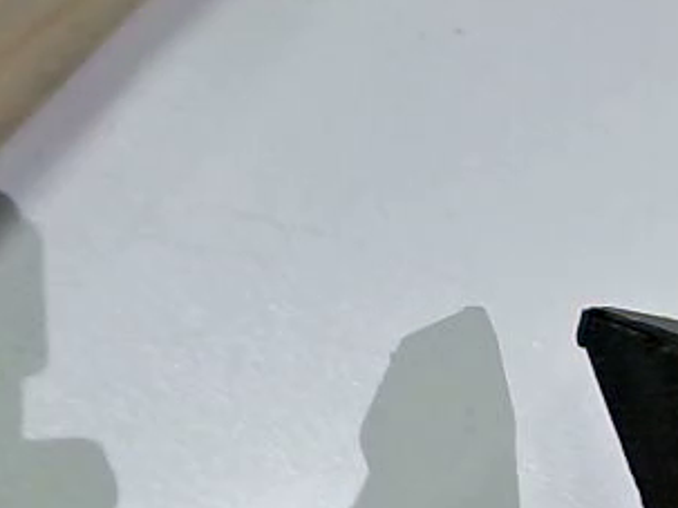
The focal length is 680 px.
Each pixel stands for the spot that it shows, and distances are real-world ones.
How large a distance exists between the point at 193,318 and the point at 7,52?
1.88 inches

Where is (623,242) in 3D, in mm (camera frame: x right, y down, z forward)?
(51, -2, 135)

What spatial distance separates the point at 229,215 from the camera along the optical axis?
113mm

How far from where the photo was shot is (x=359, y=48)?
0.131m

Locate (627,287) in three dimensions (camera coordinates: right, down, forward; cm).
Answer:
(5.1, 0.6, 13.2)

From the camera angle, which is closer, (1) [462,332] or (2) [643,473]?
(2) [643,473]

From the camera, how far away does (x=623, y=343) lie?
9.3 centimetres

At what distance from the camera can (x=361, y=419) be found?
0.358 feet

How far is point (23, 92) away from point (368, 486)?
0.268 feet

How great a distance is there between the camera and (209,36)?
0.399 ft

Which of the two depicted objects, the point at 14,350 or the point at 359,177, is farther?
the point at 359,177

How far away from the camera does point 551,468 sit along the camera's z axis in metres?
0.116

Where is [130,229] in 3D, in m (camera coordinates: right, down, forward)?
(-0.034, -0.004, 0.107)

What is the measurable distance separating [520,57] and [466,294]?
0.050 meters

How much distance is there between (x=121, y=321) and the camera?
0.102 m

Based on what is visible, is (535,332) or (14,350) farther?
(535,332)

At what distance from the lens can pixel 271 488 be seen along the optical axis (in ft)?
0.332

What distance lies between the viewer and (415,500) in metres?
0.107

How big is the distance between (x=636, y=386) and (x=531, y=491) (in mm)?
32
